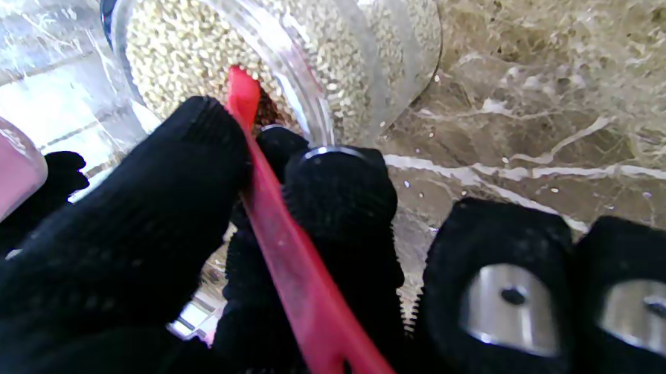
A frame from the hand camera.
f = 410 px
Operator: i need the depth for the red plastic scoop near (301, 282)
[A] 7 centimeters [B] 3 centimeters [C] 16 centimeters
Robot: A
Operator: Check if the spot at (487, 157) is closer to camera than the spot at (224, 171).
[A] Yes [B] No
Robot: B
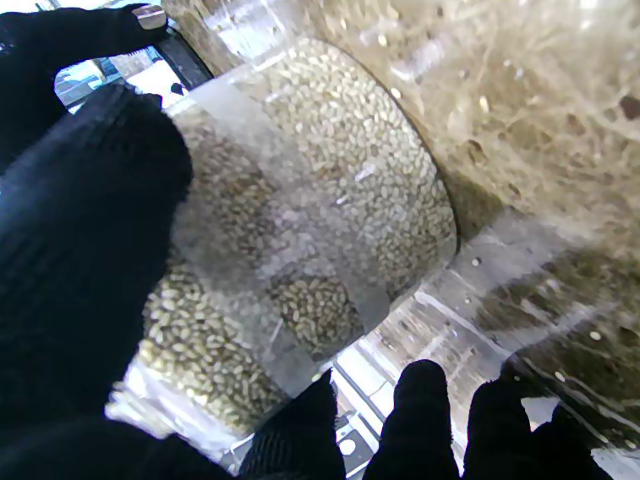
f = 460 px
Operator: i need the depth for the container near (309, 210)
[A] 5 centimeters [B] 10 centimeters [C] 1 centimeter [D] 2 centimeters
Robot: B
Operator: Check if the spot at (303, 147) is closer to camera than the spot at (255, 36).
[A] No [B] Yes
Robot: B
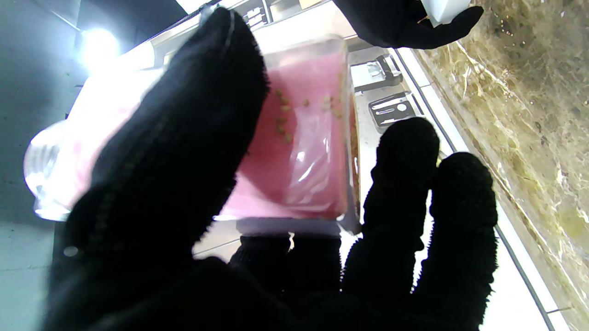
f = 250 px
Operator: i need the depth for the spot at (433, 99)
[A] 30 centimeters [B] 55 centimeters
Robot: B
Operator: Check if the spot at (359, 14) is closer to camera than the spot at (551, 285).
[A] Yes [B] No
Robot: A
